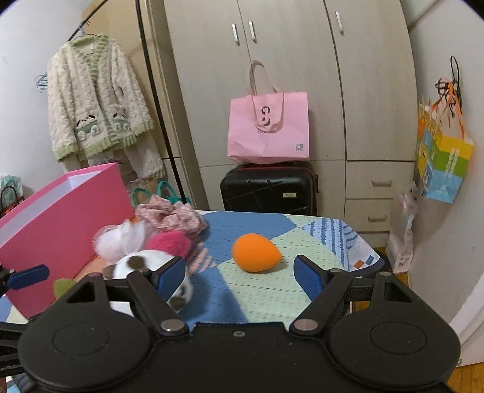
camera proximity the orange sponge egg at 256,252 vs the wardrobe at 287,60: orange sponge egg
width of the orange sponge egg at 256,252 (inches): 1.7
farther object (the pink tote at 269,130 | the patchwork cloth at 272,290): pink tote
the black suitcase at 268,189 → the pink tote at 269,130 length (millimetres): 221
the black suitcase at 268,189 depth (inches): 31.8
